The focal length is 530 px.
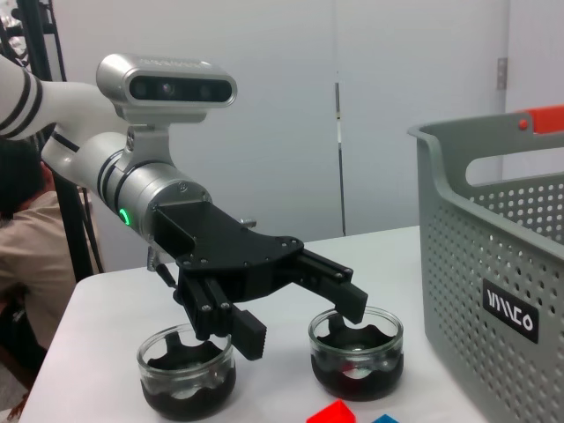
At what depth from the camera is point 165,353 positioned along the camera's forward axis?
1.467 ft

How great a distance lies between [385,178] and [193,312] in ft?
1.861

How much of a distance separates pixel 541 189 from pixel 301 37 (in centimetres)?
41.4

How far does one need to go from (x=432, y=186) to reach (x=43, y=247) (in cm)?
115.4

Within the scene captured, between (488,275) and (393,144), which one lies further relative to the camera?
(393,144)

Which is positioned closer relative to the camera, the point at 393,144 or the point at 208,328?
the point at 208,328

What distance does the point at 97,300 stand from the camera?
647mm

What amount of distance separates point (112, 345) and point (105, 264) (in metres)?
0.332

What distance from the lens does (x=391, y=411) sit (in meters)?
0.412

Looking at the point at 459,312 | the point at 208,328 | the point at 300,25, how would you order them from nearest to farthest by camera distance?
the point at 208,328 < the point at 459,312 < the point at 300,25

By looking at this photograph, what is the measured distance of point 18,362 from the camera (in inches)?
57.97

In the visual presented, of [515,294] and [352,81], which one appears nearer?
[515,294]

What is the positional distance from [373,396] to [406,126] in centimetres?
51.1

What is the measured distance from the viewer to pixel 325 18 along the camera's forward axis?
0.773m

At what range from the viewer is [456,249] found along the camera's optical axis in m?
0.394

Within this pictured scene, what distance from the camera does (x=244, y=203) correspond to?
0.841 meters

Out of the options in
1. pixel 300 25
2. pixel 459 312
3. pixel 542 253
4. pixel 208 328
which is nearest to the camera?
pixel 542 253

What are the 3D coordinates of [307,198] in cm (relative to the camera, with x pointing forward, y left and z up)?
(84.9, -3.3, 2.4)

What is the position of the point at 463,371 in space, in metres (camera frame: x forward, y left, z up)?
(0.408, -0.133, -0.119)

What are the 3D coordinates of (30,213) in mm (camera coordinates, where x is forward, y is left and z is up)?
(1333, 635, 1)

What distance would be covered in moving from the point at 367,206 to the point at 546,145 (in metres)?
0.383

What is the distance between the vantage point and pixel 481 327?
1.213ft

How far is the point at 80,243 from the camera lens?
3.658 feet
